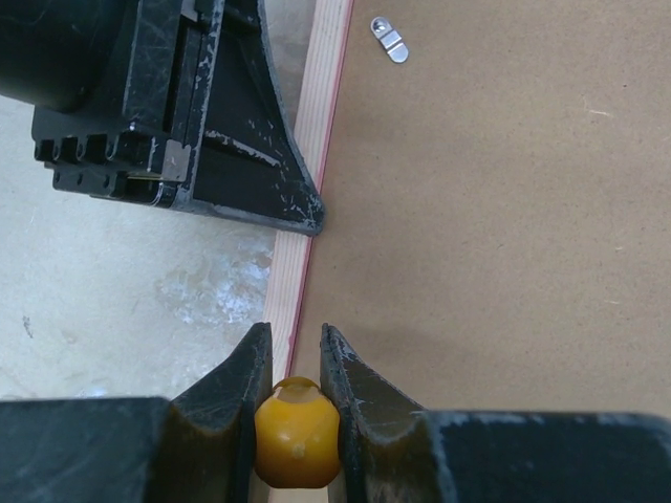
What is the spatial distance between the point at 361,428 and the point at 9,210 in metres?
0.252

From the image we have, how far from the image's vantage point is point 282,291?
211 mm

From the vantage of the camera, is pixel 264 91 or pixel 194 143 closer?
pixel 194 143

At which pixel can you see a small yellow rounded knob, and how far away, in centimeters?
(297, 432), 8.3 centimeters

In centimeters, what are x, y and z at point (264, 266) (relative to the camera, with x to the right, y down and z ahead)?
(-3.4, 0.7, 21.7)

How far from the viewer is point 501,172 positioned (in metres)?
0.193

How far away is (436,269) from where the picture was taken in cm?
19.6

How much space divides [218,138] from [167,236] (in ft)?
0.334

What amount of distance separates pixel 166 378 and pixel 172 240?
7.0cm

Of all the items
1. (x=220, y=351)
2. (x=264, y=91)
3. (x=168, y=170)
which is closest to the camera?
(x=168, y=170)

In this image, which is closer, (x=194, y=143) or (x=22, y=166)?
(x=194, y=143)

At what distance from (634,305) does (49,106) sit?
0.711 ft

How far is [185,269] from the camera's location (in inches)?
8.73

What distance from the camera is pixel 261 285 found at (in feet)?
0.712

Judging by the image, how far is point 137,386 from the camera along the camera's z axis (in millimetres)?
224

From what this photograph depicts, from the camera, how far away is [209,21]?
0.121 metres

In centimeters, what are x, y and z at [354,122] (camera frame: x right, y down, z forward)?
(0.8, -5.7, 20.1)

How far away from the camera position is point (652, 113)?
186mm
